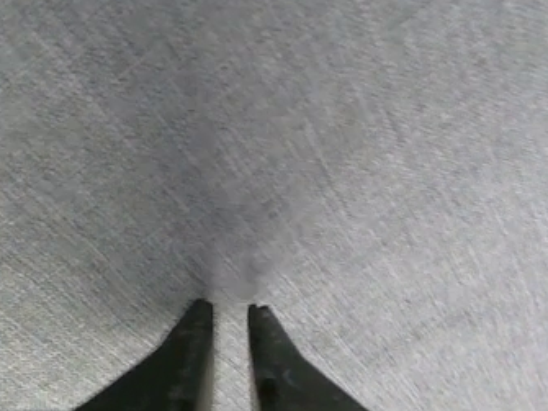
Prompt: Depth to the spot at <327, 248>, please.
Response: Roughly 15.7cm

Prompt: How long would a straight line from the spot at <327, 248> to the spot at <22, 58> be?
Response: Roughly 8.4cm

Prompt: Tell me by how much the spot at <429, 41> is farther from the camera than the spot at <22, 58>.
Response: Roughly 2.8cm

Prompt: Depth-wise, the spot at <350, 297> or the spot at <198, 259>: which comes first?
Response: The spot at <198, 259>

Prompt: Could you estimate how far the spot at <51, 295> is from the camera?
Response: Roughly 13.6cm

